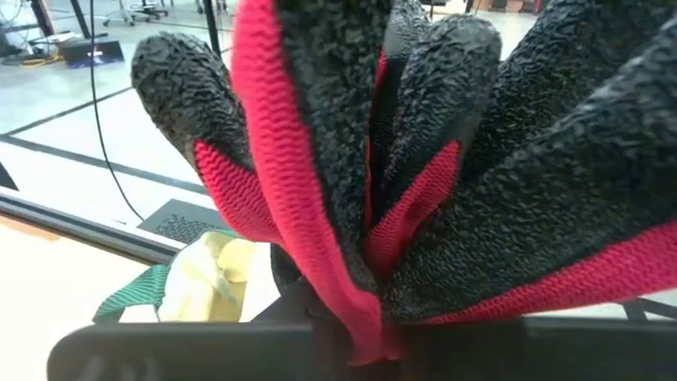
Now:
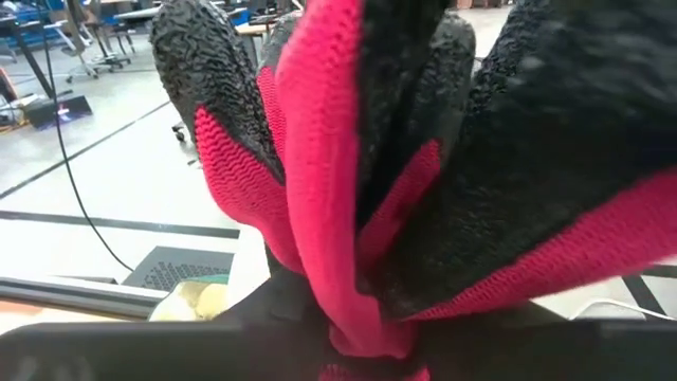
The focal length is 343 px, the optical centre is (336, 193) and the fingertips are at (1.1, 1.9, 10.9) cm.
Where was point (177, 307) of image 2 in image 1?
[199, 257]
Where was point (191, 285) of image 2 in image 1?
[216, 236]
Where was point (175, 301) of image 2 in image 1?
[198, 250]
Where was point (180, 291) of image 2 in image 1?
[205, 240]
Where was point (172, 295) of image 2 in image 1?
[195, 245]
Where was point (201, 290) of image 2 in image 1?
[224, 244]
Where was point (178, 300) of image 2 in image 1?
[202, 249]
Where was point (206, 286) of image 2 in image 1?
[230, 240]
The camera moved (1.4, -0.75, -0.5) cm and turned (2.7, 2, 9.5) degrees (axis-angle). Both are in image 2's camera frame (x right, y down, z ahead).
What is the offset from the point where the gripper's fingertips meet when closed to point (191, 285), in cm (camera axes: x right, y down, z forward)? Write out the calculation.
Same point in image 1: (216, 236)
Lens distortion: small
With the camera's turn undone = (216, 236) rotated by (-2.7, -2, -9.5) degrees = (212, 274)
Parallax in x = 212 − 191 = 21 px
Pixels from centre = 212 − 336 = -124 px
Depth = (focal length × move right − pixels from centre × move ahead) / parallax = (343 × 1.4 − (-124) × (-0.5)) / 21 = (480.2 − 62) / 21 = 418.2 / 21 = 19.9 cm
Right of the camera = (x − centre x) × depth / focal length = (191 − 336) × 19.9 / 343 = -8.4 cm
Down from the camera = (y − centre y) × depth / focal length = (285 − 193) × 19.9 / 343 = 5.3 cm
Offset = (right, down, depth) − fingertips = (-8.4, 5.3, 19.9) − (1.1, 1.9, 10.9) = (-9.5, 3.4, 9.0) cm
Is that point where the fingertips would close? no
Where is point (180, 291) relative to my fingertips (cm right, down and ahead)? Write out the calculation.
Same point in image 1: (205, 240)
Lens distortion: small
With the camera's turn undone = (205, 240) rotated by (-2.7, -2, -9.5) degrees = (201, 280)
Parallax in x = 201 − 180 = 21 px
Pixels from centre = 201 − 336 = -135 px
Depth = (focal length × move right − pixels from centre × move ahead) / parallax = (343 × 1.4 − (-135) × (-0.5)) / 21 = (480.2 − 67.5) / 21 = 412.7 / 21 = 19.7 cm
Right of the camera = (x − centre x) × depth / focal length = (180 − 336) × 19.7 / 343 = -9.0 cm
Down from the camera = (y − centre y) × depth / focal length = (291 − 193) × 19.7 / 343 = 5.6 cm
Offset = (right, down, depth) − fingertips = (-9.0, 5.6, 19.7) − (1.1, 1.9, 10.9) = (-10.1, 3.7, 8.8) cm
Is that point where the fingertips would close? no
